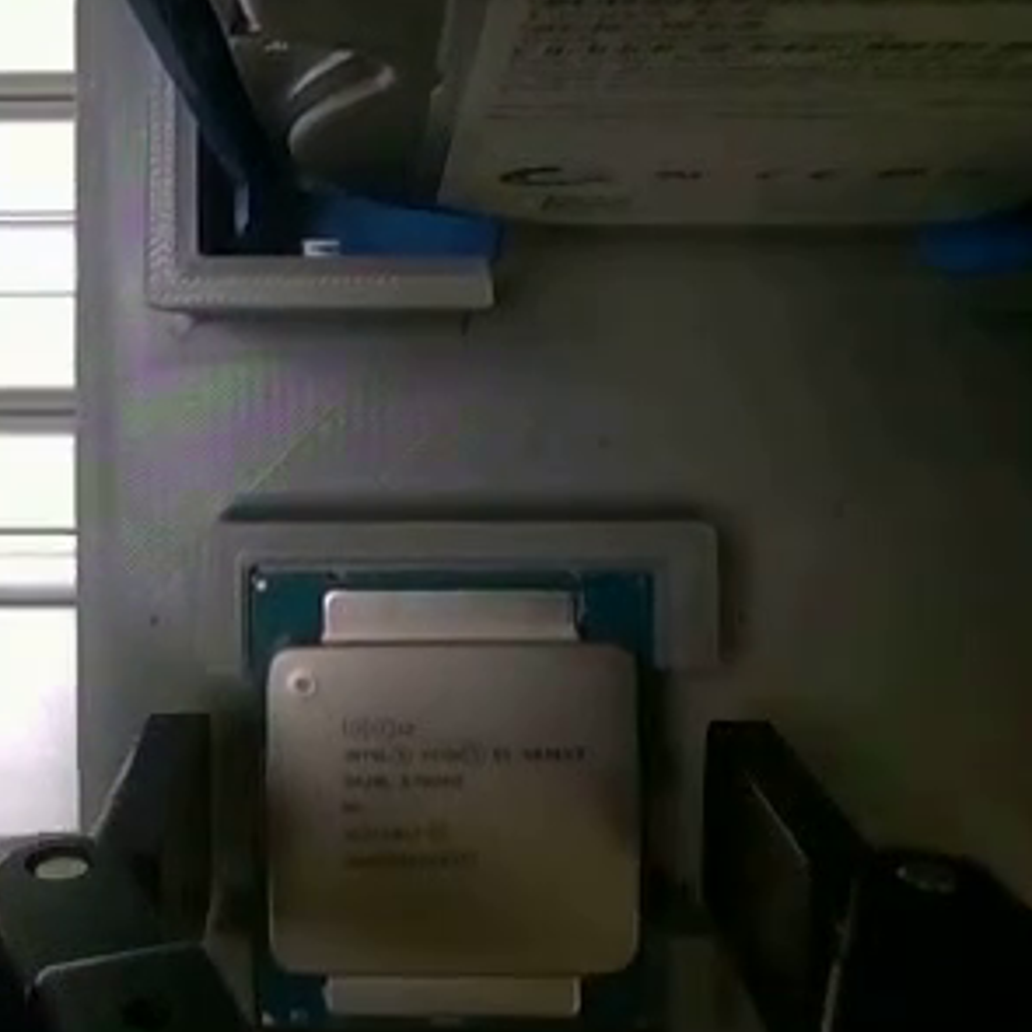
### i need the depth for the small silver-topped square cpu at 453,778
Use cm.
15.3 cm

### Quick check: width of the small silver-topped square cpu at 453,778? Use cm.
4.1 cm

